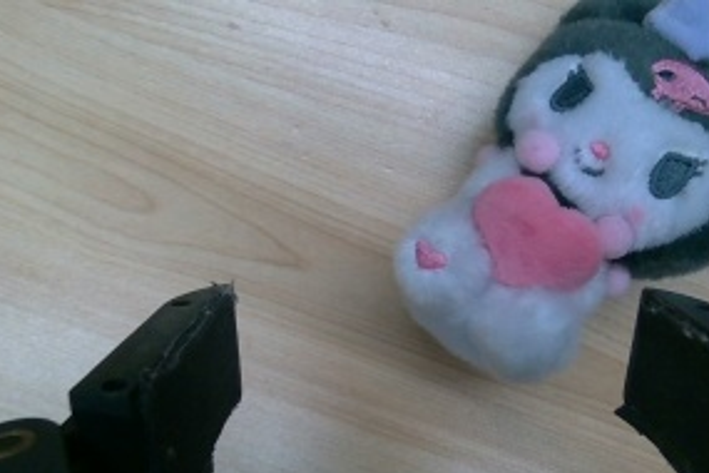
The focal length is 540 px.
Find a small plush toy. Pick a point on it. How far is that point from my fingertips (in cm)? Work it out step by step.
Where the fingertips would meet: at (429, 340), depth ≈ 11.2 cm
Small plush toy: at (593, 187), depth ≈ 13.0 cm
Ahead = object depth - fingertip depth = 13.0 - 11.2 = 1.8 cm
Right of the fingertips ≈ 4.1 cm
Down from the fingertips ≈ -3.5 cm
Total distance = sqrt(ahead^2 + right^2 + down^2) = sqrt(1.8^2 + 4.1^2 + (-3.5)^2) = 5.7 cm
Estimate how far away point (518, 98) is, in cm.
13.6
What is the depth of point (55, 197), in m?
0.165
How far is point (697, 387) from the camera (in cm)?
8.1
